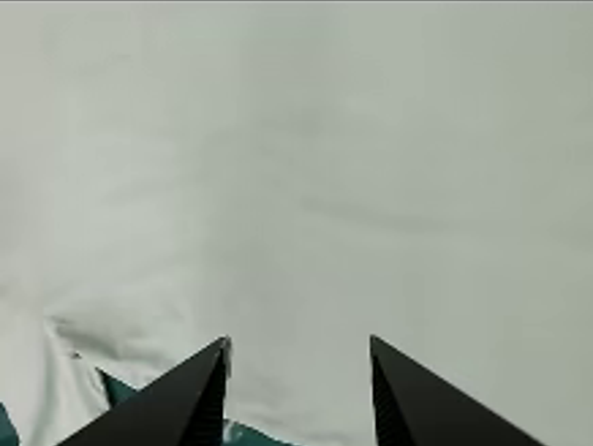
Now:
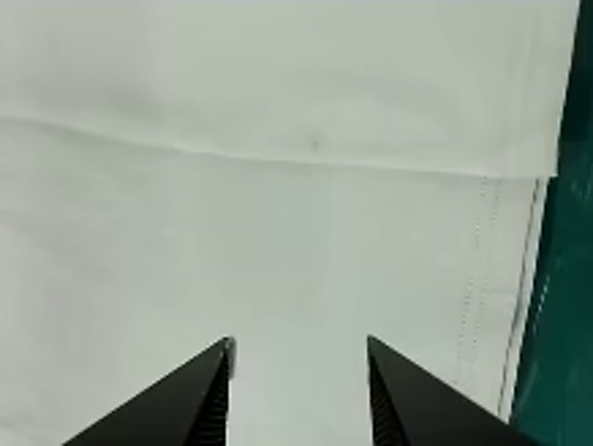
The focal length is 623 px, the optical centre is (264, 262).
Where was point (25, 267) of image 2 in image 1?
[194, 245]
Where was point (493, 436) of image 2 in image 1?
on the gripper
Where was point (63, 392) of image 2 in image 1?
hidden
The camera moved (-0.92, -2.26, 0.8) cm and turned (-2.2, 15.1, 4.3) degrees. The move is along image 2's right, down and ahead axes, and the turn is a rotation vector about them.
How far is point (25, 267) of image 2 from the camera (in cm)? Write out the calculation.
In image 1: (194, 245)
Lens distortion: small
With the camera's turn undone = (194, 245) rotated by (2.2, -15.1, -4.3) degrees = (16, 231)
Shift in y = 231 - 267 = -36 px
Pixels from centre = 231 - 262 = -31 px
Depth = (focal length × move down - pixels from centre × move ahead) / shift = (623 × (-2.26) - (-31) × 0.8) / (-36) = (-1407.98 - (-24.8)) / (-36) = -1383.18 / (-36) = 38.4 cm
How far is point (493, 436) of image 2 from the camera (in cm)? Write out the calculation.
In image 1: it moves with the camera, so can't triangulate
Depth ≈ 11.3 cm
